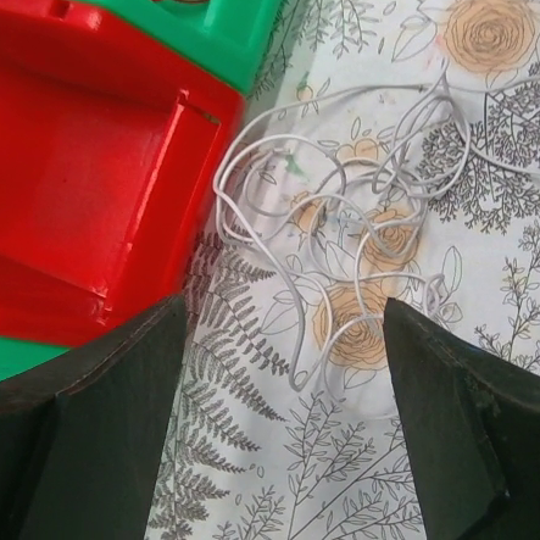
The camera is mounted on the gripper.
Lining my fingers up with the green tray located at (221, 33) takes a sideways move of 0.027 metres to the left.
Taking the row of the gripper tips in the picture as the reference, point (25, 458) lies below it.
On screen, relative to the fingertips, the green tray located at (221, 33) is higher.
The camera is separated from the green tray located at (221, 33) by 0.193 metres.
